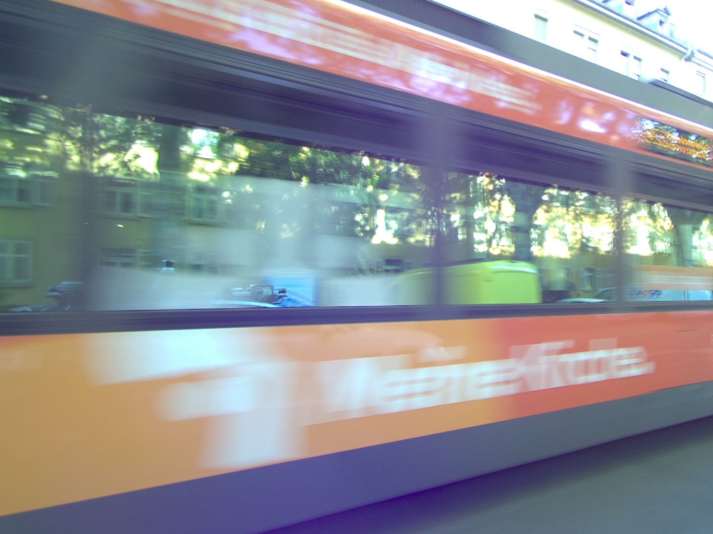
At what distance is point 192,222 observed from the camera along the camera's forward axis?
85.7 inches

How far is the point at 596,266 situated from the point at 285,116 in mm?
3582

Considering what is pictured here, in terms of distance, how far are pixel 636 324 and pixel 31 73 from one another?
416cm

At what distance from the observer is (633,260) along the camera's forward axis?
371 centimetres

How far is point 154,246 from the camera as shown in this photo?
2.09 metres

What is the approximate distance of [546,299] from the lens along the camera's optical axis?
3.17 meters

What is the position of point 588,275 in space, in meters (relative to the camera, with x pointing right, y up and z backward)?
(2.19, -0.08, -4.19)

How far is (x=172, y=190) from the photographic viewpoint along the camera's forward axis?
2.14 metres

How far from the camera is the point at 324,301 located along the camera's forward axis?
7.95 feet

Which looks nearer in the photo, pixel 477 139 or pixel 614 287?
pixel 477 139

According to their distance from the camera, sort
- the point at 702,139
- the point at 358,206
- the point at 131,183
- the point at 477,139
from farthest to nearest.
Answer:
the point at 702,139, the point at 477,139, the point at 358,206, the point at 131,183

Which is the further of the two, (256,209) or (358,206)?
(358,206)

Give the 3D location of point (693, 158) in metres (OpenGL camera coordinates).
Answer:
(3.13, 0.97, -4.08)

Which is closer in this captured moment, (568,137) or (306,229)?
(306,229)

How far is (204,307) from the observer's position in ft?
7.02

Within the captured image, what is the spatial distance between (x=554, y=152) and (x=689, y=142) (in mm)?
1771

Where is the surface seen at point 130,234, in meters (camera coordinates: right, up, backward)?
(-0.96, 0.13, -2.04)

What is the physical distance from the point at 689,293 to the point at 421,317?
299cm

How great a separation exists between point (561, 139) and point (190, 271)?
105 inches

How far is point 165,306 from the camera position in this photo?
2.08 meters

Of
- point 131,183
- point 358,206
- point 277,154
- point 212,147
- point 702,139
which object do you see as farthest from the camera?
point 702,139

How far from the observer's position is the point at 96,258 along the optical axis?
6.40ft

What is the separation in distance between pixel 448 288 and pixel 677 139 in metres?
3.01
